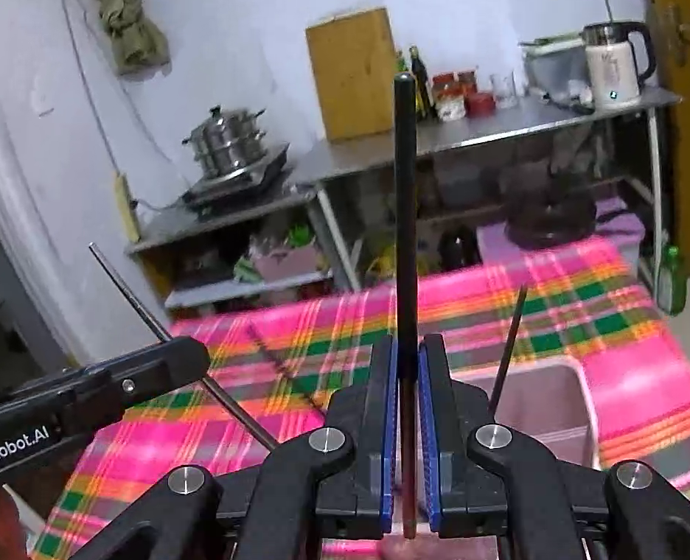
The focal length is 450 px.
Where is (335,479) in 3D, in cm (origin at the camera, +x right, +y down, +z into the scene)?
(-0.3, 3.6, 7.6)

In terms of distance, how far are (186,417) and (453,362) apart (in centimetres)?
35.4

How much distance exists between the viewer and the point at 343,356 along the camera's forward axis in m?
0.58

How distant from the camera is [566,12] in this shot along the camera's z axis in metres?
1.26

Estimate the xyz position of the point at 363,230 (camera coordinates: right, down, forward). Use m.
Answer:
(0.065, -0.180, 1.645)

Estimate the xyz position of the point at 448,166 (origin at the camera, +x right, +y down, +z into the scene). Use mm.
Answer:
(357, -392, 1514)

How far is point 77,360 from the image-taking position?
1386 mm

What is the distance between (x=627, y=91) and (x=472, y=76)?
59.3 cm

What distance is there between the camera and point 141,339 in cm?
151.6

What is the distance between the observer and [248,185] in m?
1.33

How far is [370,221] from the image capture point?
1.64m

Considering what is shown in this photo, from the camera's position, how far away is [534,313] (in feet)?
1.70

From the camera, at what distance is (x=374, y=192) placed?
158.8 centimetres

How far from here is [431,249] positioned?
172.8cm

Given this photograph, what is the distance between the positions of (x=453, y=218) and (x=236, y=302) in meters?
0.83

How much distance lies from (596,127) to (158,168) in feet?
5.41

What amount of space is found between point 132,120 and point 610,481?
1.83 meters

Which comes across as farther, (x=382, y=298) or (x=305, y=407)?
(x=382, y=298)

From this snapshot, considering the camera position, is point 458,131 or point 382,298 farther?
point 458,131

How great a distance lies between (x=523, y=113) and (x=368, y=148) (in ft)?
1.64

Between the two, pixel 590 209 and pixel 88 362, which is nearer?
pixel 590 209

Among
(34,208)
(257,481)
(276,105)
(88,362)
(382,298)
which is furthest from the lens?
(276,105)

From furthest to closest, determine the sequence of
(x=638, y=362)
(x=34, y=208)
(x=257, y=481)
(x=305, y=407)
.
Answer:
(x=34, y=208) → (x=305, y=407) → (x=638, y=362) → (x=257, y=481)
